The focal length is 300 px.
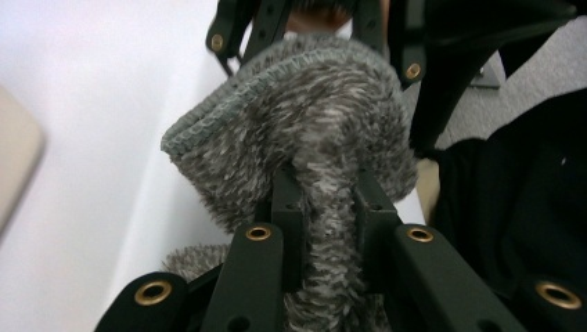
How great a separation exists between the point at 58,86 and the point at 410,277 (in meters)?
0.352

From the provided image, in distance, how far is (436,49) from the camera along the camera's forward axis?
0.311 m

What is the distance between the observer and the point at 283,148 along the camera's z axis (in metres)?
0.094

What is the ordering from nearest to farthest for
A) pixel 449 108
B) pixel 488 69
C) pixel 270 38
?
pixel 270 38 → pixel 449 108 → pixel 488 69

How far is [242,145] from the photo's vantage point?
0.309 feet

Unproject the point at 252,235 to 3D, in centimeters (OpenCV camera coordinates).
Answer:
(-1.0, 1.7, 7.1)

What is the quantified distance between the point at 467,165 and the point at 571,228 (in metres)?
0.119

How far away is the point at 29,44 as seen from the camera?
31.2 cm

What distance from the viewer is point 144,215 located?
231 mm

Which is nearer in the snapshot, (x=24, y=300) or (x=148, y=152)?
(x=24, y=300)

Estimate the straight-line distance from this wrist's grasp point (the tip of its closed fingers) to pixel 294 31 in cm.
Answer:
10.2

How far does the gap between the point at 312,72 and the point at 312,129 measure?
17 millimetres

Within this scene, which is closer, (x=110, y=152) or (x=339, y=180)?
(x=339, y=180)

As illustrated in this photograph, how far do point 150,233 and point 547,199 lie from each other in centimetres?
35.8

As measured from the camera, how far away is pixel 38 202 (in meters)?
0.230

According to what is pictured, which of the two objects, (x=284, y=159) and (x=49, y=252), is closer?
(x=284, y=159)

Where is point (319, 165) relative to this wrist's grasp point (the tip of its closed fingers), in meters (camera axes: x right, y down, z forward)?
(-0.002, -0.008, -0.025)

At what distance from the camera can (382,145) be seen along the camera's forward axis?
10.1 centimetres

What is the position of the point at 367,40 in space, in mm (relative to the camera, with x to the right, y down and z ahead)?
(30, -52, 124)

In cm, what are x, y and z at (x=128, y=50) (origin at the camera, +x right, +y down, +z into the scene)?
(-17.6, -12.3, 31.8)

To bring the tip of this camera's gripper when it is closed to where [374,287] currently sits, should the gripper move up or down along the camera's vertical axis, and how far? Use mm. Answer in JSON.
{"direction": "down", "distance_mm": 25}

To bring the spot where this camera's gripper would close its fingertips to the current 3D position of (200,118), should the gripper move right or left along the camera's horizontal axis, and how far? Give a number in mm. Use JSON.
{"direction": "left", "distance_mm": 39}

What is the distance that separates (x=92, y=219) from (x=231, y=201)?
184 mm

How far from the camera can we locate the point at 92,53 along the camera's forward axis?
0.313m

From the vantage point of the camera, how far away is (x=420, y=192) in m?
0.359

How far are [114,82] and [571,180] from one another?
1.480ft

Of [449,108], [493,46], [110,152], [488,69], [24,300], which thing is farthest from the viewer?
[488,69]
